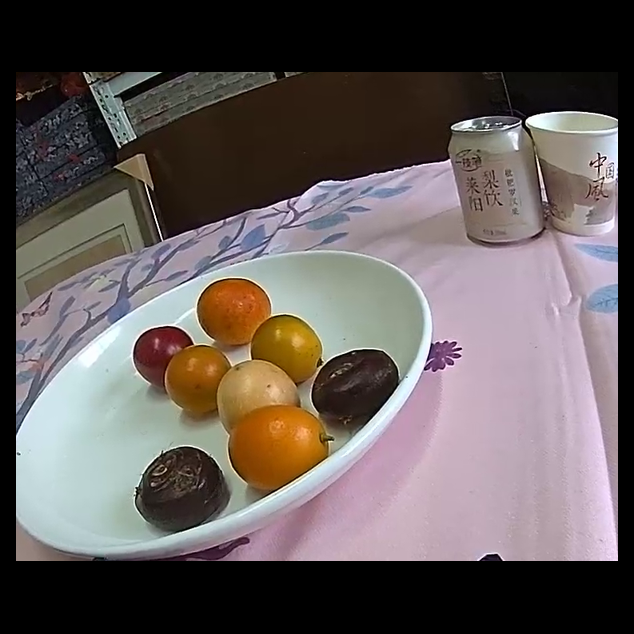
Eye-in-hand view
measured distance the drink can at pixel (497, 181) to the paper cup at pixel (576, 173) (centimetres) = 5.9
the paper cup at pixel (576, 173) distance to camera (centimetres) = 30.4
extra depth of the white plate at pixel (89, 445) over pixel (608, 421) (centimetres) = 9.6
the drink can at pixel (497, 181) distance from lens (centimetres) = 32.9
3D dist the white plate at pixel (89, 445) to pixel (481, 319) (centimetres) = 25.2
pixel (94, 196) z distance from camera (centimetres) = 119.4
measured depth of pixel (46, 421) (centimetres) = 28.5
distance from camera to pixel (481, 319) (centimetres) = 27.7
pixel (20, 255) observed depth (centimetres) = 127.7
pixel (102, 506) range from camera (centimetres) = 22.6
